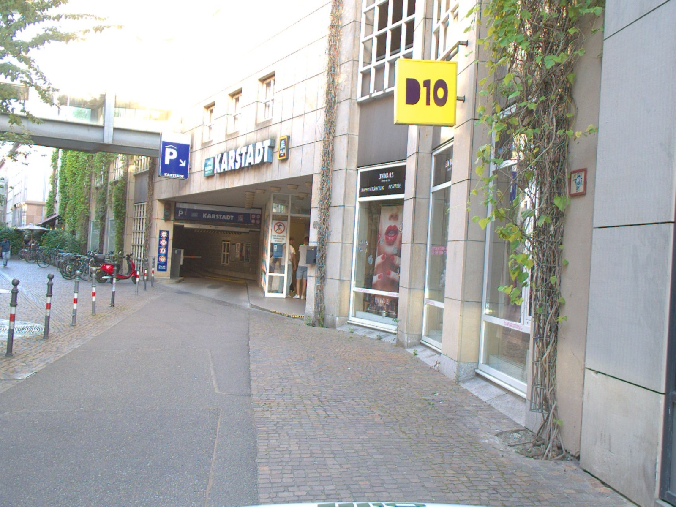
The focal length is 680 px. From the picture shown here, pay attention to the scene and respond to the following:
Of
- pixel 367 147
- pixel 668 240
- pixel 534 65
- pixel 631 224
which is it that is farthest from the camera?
pixel 367 147

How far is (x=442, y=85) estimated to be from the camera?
902 centimetres

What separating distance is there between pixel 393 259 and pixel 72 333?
6.13 metres

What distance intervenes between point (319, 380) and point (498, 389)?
2.13 m

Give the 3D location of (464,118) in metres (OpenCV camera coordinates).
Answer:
(1.71, -1.74, 9.19)

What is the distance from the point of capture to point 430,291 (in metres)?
11.6

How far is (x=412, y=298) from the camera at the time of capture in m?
11.7

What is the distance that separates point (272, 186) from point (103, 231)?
21285mm

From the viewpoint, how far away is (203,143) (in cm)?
2316

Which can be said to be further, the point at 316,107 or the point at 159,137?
the point at 159,137

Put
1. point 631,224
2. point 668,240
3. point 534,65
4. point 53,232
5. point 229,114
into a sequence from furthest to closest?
point 53,232 > point 229,114 > point 534,65 > point 631,224 > point 668,240

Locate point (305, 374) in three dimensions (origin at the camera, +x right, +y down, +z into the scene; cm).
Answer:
(-41, 146, 865)

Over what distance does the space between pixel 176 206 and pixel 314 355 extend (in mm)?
19200

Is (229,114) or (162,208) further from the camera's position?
(162,208)

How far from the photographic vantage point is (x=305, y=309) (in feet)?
57.9

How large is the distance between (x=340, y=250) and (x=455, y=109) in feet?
19.4

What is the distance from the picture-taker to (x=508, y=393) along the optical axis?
25.2 feet

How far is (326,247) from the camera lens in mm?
14860

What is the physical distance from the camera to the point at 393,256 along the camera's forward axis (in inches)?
531

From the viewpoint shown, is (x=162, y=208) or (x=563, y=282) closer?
(x=563, y=282)

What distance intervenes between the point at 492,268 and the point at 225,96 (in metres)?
14.9

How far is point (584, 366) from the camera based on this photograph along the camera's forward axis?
18.0 ft

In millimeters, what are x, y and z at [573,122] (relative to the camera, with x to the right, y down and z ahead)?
(1996, -1060, 5778)
